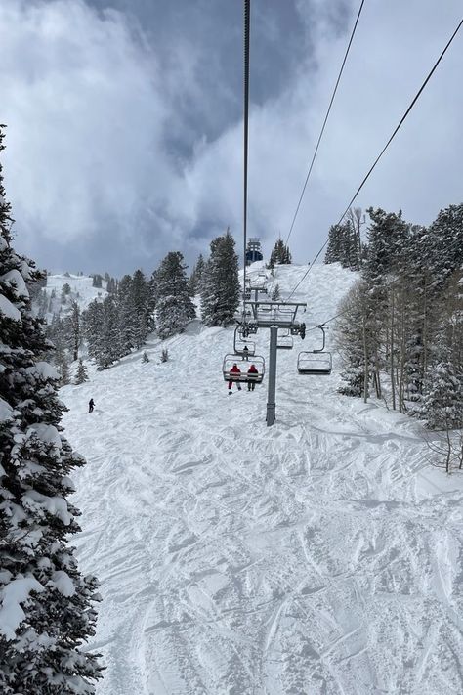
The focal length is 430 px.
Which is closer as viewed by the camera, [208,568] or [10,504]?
[10,504]

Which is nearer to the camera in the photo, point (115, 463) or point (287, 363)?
point (115, 463)

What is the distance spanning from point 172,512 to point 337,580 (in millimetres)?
6303

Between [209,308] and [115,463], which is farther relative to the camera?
[209,308]

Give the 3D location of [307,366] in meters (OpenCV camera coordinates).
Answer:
(3.98, 0.98, 22.52)

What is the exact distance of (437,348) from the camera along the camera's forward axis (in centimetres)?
2597

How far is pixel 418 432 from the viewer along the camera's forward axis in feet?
70.8

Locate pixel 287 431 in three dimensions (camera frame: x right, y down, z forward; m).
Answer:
(2.95, 4.42, 22.53)

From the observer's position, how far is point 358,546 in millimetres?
12703

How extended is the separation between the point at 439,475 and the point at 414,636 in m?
9.08

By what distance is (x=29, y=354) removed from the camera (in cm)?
541

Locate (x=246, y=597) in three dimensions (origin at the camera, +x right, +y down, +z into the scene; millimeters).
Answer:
(370, 6117, 10484)

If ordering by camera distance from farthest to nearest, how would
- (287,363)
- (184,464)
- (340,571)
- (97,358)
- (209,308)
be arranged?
(97,358) → (209,308) → (287,363) → (184,464) → (340,571)

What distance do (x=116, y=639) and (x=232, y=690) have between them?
2.65m

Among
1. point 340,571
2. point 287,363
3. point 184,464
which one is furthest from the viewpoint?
point 287,363

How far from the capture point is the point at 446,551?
12.1 metres

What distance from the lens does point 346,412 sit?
84.8 feet

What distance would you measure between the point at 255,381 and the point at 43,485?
53.6 ft

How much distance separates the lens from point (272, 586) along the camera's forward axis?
35.8 feet

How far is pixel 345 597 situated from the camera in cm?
1053

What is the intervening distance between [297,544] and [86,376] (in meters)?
42.4

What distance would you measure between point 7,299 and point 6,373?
980 millimetres

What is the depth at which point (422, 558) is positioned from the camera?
12.0m
